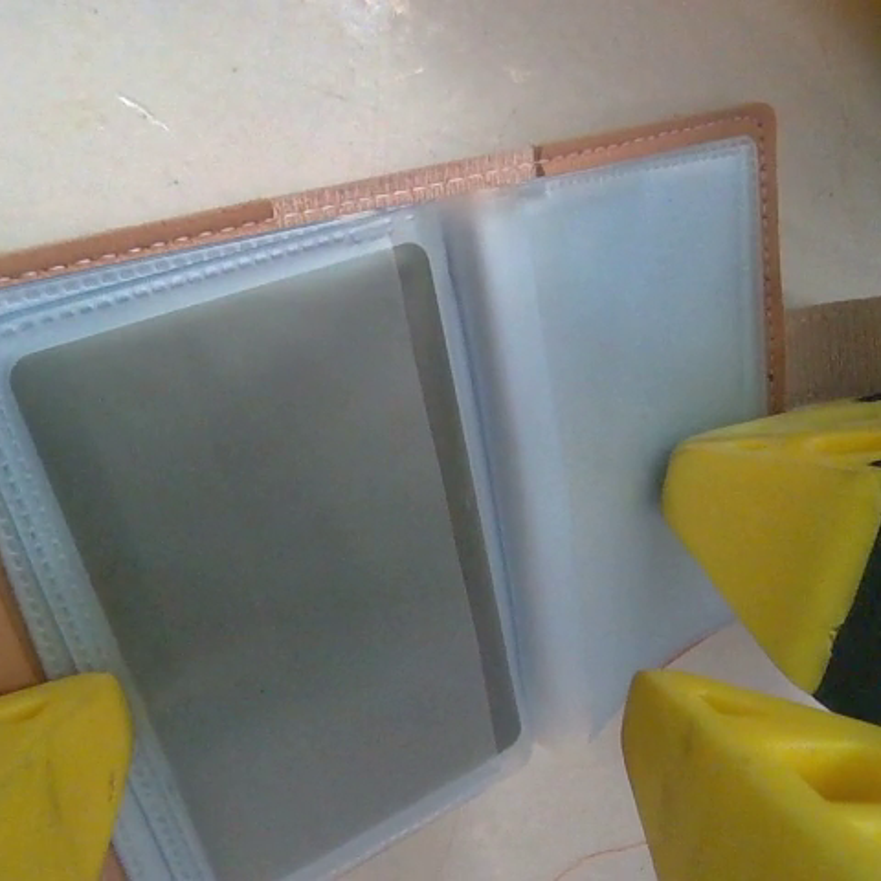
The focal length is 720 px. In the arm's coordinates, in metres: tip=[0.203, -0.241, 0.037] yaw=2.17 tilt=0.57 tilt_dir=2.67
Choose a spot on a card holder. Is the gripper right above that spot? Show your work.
Card holder: pixel (379, 435)
Going straight down, the gripper lands at: (321, 660)
Offset right in the picture: about 0.010 m
Offset up in the picture: about 0.032 m
Picture right, in the arm's axes = (cos(yaw), sin(yaw)) = (cos(2.17), sin(2.17)) = (-0.564, 0.826)
Picture up, in the arm's axes = (-sin(yaw), cos(yaw)) = (-0.826, -0.564)
Move = offset right * picture right + offset up * picture up = 0.010 * (-0.564, 0.826) + 0.032 * (-0.826, -0.564) = (-0.032, -0.010) m
Goal = tip + move = (0.203, -0.241) + (-0.032, -0.010) = (0.171, -0.251) m
Distance to move = sqrt((-0.032)^2 + (-0.010)^2) = 0.034 m
Lined up (within 0.02 m)? 0.034 >= 0.02, so no
